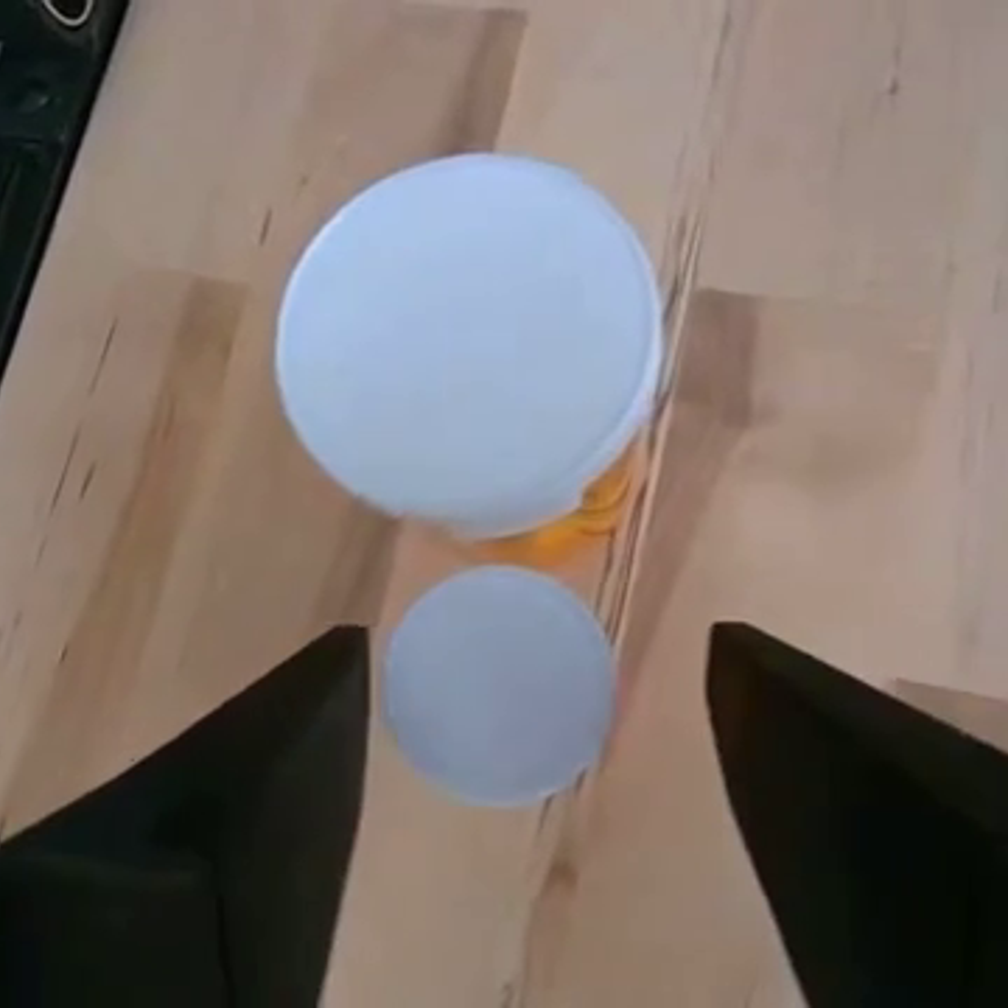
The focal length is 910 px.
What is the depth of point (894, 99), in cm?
16.7
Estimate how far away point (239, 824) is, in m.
0.063
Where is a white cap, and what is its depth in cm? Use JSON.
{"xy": [469, 309], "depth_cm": 9.7}
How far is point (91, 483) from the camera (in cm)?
18.3
